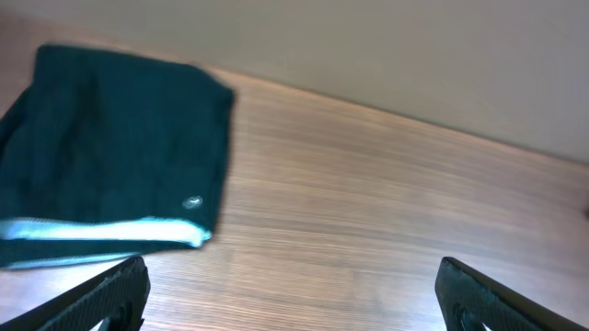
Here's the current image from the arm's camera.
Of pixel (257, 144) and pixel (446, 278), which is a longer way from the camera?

pixel (257, 144)

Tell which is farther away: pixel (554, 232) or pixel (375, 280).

pixel (554, 232)

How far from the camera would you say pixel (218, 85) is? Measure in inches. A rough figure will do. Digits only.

17

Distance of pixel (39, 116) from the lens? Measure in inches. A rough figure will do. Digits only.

13

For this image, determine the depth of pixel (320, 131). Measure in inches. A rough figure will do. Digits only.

19

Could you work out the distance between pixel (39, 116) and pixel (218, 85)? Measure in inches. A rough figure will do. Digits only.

8

